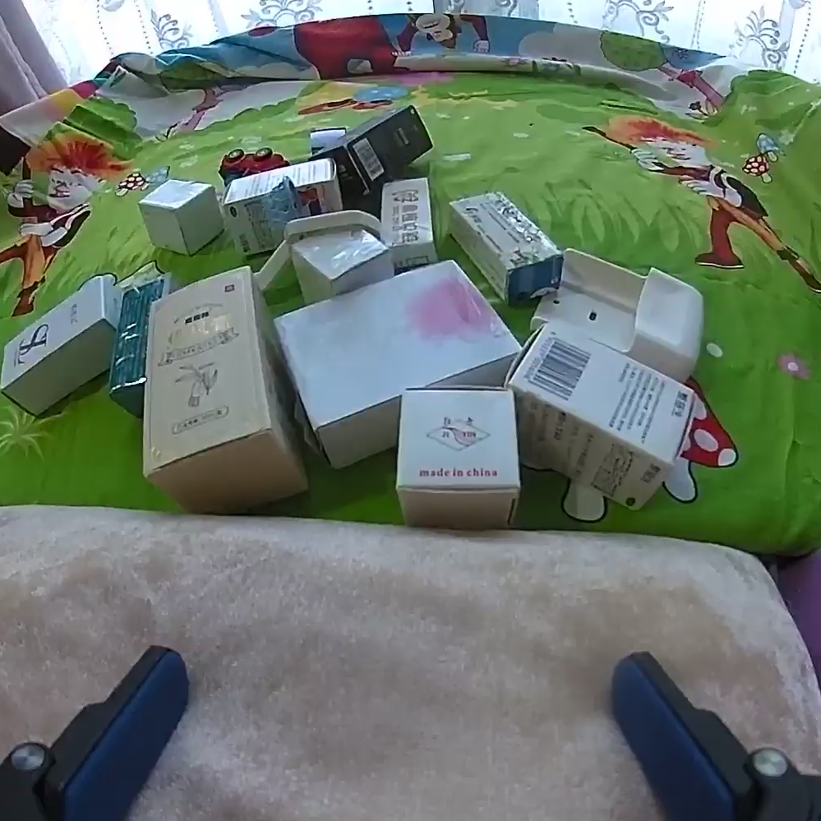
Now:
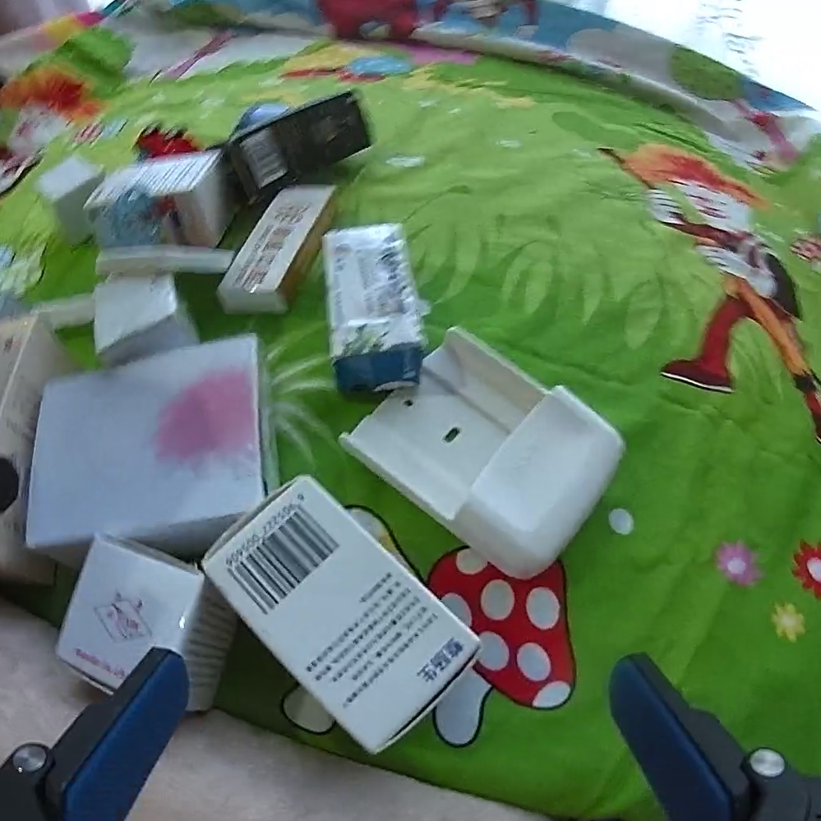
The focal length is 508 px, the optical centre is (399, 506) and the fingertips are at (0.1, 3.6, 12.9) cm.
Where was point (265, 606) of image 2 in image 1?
[564, 396]
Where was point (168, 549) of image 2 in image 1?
[470, 384]
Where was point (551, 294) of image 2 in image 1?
[608, 227]
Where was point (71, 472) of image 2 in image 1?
[342, 364]
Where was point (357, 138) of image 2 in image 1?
[423, 141]
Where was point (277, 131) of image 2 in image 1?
[370, 138]
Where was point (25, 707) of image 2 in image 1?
[379, 542]
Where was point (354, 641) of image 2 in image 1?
[628, 403]
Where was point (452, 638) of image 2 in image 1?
[679, 391]
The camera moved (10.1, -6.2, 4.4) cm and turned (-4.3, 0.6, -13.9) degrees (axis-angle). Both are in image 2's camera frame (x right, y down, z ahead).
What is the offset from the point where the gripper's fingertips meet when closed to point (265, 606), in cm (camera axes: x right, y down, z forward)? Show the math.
In image 1: (564, 396)
Lens distortion: small
Corrected for the turn = (564, 396) rotated by (4.3, -0.6, 13.9) degrees = (587, 399)
Parallax in x = 587 − 265 = 322 px
Pixels from centre = 587 − 399 = 188 px
Depth = (focal length × move right − pixels from centre × move ahead) / parallax = (508 × 10.1 − 188 × 4.4) / 322 = (5130.8 − 827.2) / 322 = 4303.6 / 322 = 13.4 cm
Right of the camera ≈ -3.7 cm
Down from the camera ≈ 2.8 cm
Offset = (right, down, depth) − fingertips = (-3.7, 2.8, 13.4) − (0.1, 3.6, 12.9) = (-3.8, -0.8, 0.5) cm
Between the fingers? maybe
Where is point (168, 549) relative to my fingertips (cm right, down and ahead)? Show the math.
In image 1: (470, 384)
Lens distortion: large, but it has little effect on this depth
Corrected for the turn = (470, 384) rotated by (4.3, -0.6, 13.9) degrees = (498, 364)
Parallax in x = 498 − 168 = 330 px
Pixels from centre = 498 − 399 = 99 px
Depth = (focal length × move right − pixels from centre × move ahead) / parallax = (508 × 10.1 − 99 × 4.4) / 330 = (5130.8 − 435.6) / 330 = 4695.2 / 330 = 14.2 cm
Right of the camera ≈ -7.0 cm
Down from the camera ≈ 1.3 cm
Offset = (right, down, depth) − fingertips = (-7.0, 1.3, 14.2) − (0.1, 3.6, 12.9) = (-7.1, -2.3, 1.3) cm
Between the fingers? no
